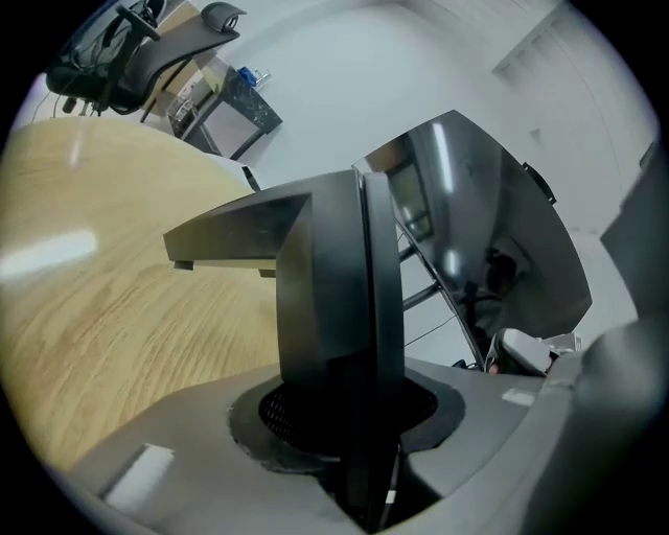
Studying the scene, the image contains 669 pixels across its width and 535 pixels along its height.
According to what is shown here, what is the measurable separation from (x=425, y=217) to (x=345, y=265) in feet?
1.978

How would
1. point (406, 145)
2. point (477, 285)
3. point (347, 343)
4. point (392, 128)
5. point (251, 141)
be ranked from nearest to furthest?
point (347, 343) → point (477, 285) → point (406, 145) → point (392, 128) → point (251, 141)

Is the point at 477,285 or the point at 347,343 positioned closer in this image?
the point at 347,343

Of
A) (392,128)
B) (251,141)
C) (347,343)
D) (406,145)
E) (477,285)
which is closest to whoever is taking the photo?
(347,343)

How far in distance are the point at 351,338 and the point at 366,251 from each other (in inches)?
1.48

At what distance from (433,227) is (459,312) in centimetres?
32.4

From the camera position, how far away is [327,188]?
67 mm

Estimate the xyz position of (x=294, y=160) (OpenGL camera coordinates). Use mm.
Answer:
(-254, 649, -823)

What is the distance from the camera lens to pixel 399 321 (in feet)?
0.212

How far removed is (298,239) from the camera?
67 mm

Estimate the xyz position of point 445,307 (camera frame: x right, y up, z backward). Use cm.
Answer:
(52.3, -19.0, -65.5)

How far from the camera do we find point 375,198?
2.61 inches

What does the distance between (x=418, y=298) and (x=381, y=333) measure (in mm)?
646

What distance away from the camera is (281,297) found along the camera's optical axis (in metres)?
0.067

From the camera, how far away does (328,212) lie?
6.6cm

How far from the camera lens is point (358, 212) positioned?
0.215ft

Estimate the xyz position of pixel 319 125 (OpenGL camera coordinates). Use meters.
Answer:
(-0.102, 0.846, -0.745)

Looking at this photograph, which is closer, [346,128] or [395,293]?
[395,293]

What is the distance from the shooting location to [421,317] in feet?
2.282

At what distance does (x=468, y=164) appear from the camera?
46.1 cm

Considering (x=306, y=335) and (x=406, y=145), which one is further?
(x=406, y=145)

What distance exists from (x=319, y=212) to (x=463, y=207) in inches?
26.32

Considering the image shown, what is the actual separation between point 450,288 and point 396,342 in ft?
1.844
